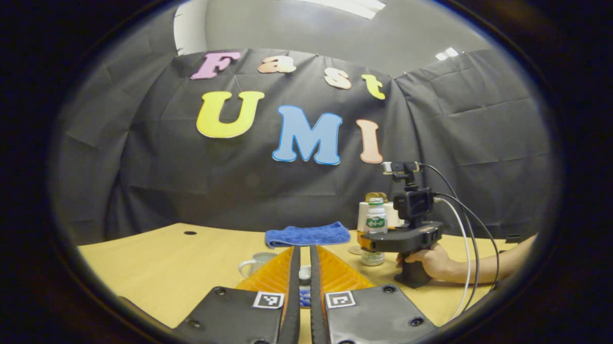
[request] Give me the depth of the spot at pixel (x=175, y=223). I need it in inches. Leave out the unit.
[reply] 24.5
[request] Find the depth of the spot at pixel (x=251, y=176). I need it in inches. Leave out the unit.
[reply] 29.2
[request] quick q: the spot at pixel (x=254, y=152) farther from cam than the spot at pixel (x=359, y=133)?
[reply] Nope.
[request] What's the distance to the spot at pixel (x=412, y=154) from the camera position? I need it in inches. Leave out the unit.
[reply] 37.8
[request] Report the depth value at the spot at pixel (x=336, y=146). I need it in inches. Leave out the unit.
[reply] 34.1
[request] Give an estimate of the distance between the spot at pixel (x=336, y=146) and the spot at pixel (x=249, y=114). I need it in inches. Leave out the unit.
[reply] 19.3
